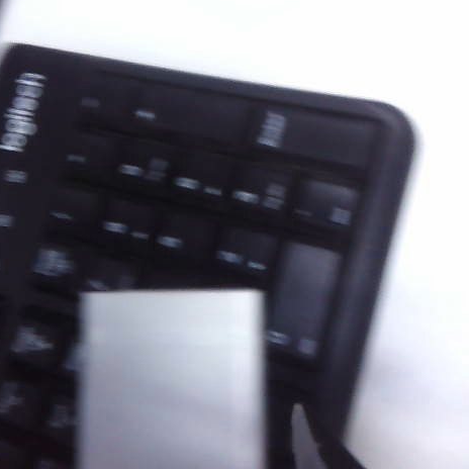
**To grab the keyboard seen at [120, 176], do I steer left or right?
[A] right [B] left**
B

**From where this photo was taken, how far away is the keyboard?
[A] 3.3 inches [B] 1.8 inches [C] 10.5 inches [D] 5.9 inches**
D

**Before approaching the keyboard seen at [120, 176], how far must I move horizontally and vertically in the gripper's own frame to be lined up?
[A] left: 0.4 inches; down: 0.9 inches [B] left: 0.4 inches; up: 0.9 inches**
B

